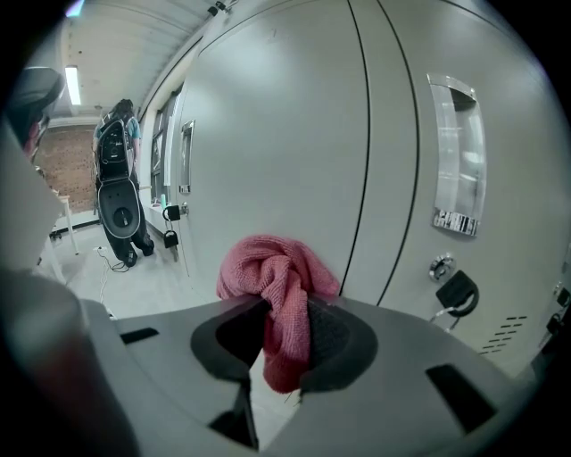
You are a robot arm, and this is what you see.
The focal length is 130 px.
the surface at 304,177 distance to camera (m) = 0.088
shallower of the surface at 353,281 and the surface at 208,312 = surface at 208,312
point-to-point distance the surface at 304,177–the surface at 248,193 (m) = 0.052
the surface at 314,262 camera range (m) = 0.105
